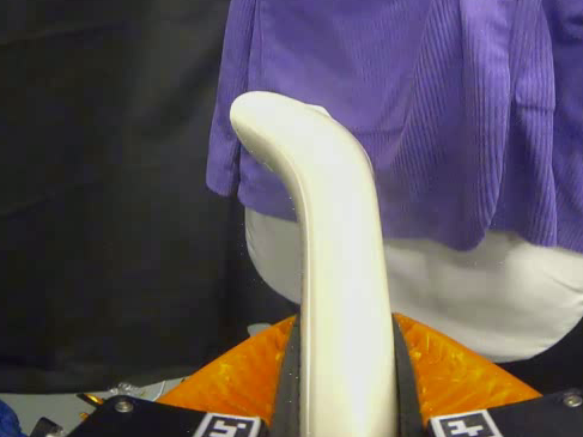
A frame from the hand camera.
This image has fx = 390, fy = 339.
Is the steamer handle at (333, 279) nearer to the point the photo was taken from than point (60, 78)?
yes

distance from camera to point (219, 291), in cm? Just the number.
116

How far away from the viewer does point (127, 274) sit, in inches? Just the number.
37

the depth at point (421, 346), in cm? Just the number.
11

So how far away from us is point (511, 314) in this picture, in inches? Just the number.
11

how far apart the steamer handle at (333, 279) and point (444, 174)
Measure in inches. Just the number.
6

